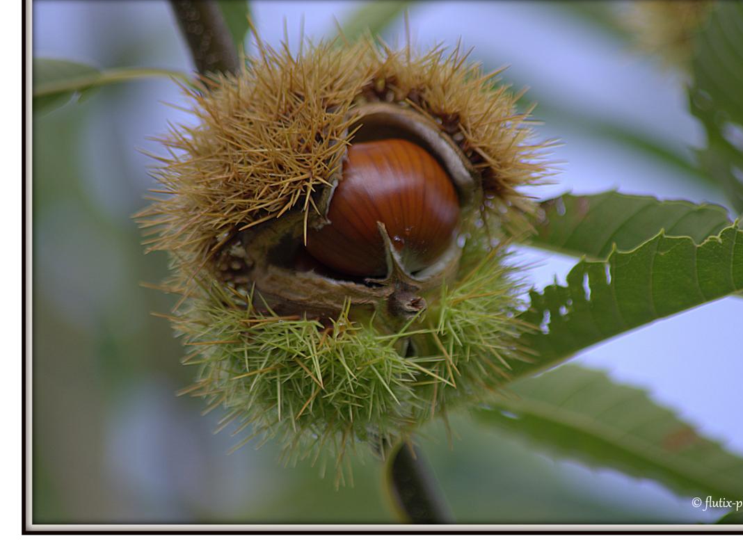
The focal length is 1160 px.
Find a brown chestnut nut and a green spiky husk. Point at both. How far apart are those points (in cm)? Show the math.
Brown chestnut nut: pixel (389, 202), depth ≈ 20.8 cm
Green spiky husk: pixel (289, 174), depth ≈ 20.3 cm
Gap in the image plane ≈ 1.8 cm
Depth gap = 20.8 − 20.3 = 0.5 cm
Straight-line distance = √(gap in the image plane² + depth gap²) = √(1.8² + 0.5²) = 1.9 cm
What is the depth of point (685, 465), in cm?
28.1
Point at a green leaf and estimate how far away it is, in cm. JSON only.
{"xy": [660, 283], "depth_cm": 21.1}
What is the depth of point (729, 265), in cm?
20.8
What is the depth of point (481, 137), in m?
0.219
